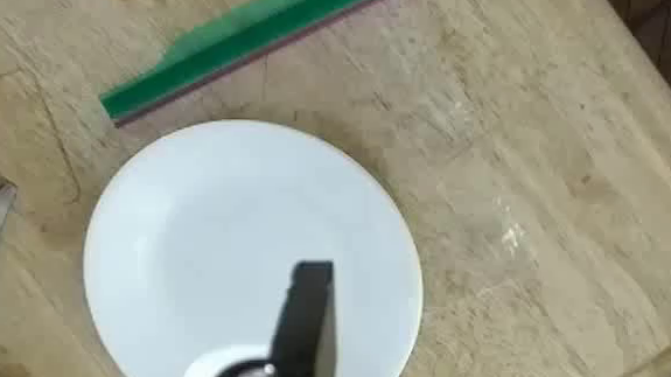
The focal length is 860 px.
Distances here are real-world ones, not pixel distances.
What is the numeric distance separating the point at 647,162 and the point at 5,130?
1.051ft

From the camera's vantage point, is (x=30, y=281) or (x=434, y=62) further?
(x=30, y=281)

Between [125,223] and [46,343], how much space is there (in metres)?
0.098

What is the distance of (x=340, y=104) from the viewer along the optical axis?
0.412 meters

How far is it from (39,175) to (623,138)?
0.295 meters

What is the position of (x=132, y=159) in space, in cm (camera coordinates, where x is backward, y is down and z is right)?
(-42.6, -1.4, -9.8)

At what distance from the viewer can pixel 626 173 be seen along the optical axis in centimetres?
39.2

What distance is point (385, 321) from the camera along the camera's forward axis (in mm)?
422

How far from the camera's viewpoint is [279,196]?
425 mm

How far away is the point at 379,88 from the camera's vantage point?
406 millimetres

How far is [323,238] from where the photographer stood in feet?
1.400

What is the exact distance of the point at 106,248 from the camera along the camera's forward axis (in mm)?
444

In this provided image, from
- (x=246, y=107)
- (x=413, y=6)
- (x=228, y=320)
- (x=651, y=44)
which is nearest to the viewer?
(x=413, y=6)

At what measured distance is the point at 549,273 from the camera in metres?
0.414

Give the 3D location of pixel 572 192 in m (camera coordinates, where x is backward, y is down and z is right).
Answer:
(-0.400, 0.002, 0.113)

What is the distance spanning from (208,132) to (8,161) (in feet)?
0.387

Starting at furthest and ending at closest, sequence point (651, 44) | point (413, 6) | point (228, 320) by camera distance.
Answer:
point (651, 44) > point (228, 320) > point (413, 6)

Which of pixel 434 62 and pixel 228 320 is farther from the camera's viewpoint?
pixel 228 320

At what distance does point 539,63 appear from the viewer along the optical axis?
1.270 feet

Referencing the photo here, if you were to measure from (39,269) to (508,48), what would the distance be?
274 millimetres

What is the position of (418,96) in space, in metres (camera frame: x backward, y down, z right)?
(-0.403, -0.044, 0.040)

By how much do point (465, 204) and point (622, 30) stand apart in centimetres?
10.9

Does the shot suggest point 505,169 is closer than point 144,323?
Yes
